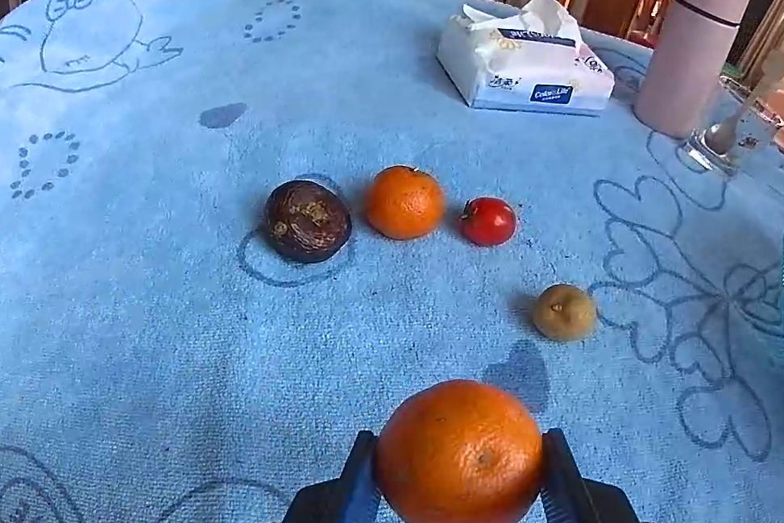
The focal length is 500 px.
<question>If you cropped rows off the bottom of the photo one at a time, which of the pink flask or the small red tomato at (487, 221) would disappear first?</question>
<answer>the small red tomato</answer>
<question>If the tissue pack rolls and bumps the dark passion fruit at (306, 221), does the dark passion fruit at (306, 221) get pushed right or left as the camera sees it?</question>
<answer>left</answer>
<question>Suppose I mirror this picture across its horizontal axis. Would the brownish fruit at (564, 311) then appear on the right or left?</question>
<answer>right</answer>
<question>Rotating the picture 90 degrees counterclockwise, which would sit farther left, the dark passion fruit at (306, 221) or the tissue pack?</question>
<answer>the tissue pack</answer>
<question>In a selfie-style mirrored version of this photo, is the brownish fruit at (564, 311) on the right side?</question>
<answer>no</answer>
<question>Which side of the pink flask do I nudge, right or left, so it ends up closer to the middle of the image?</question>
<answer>right</answer>
